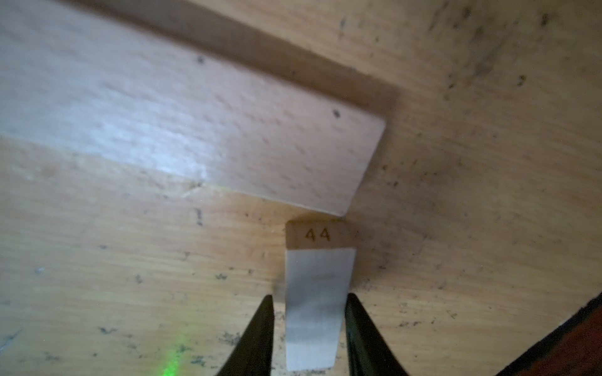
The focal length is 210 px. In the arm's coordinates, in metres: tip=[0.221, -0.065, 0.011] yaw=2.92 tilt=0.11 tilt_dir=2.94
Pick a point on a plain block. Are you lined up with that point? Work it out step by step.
Plain block: at (317, 235)
Where the gripper would land: (303, 307)
Offset right in the image ≈ 0.004 m
Offset up in the image ≈ 0.042 m
Image right, in the arm's axes = (cos(yaw), sin(yaw)) = (cos(2.92), sin(2.92)) = (-0.976, 0.220)
Image up, in the arm's axes = (-sin(yaw), cos(yaw)) = (-0.220, -0.976)
Move = offset right × image right + offset up × image up = 0.004 × (-0.976, 0.220) + 0.042 × (-0.220, -0.976) = (-0.013, -0.040) m
New position = tip + move = (0.221, -0.065) + (-0.013, -0.040) = (0.208, -0.105) m
Distance to move = √((-0.013)² + (-0.040)²) = 0.042 m
Lined up (within 0.02 m)? 0.042 ≥ 0.02, so no
